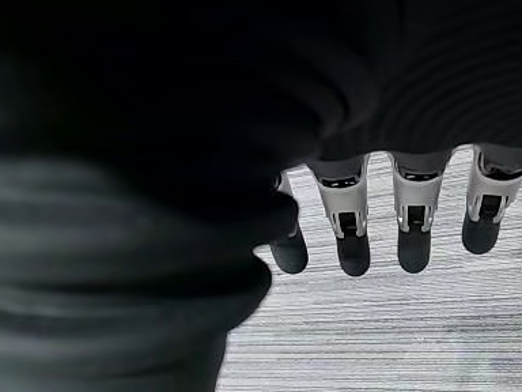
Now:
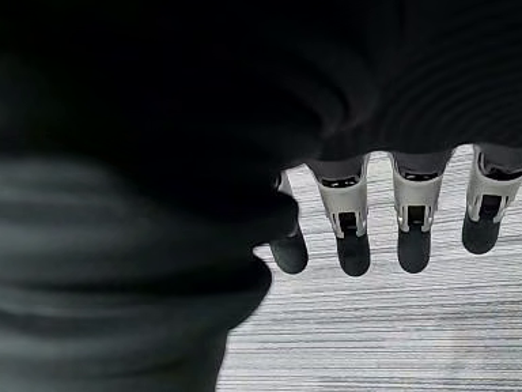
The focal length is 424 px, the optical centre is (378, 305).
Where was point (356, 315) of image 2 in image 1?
[377, 326]
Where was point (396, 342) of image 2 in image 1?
[417, 354]
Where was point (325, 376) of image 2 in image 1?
[346, 387]
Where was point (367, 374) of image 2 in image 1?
[388, 387]
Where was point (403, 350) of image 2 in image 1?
[424, 362]
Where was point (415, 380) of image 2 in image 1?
out of view
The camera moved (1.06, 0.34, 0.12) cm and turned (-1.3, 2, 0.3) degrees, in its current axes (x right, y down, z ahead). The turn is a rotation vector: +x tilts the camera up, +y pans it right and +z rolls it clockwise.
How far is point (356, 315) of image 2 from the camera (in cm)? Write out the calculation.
Same point in image 1: (377, 326)
Lens distortion: small
With the camera's turn undone = (377, 326) rotated by (1.3, -2, -0.3) degrees = (362, 316)
Disparity in x = 362 − 356 = 6 px, too small to triangulate
Estimated depth ≈ 72.4 cm
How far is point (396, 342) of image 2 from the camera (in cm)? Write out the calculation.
Same point in image 1: (417, 354)
Lens distortion: small
With the camera's turn undone = (417, 354) rotated by (1.3, -2, -0.3) degrees = (402, 344)
Disparity in x = 402 − 396 = 6 px, too small to triangulate
Estimated depth ≈ 68.3 cm
